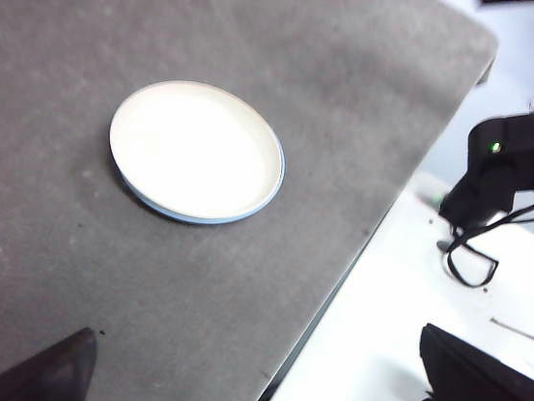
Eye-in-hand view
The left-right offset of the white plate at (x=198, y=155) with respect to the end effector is 7.8 cm left.
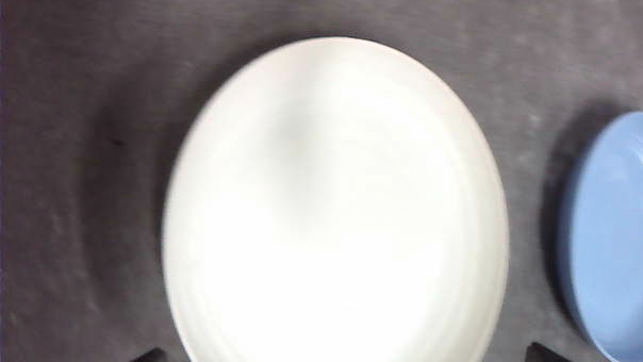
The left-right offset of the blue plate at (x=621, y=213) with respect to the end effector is 22.4 cm right.
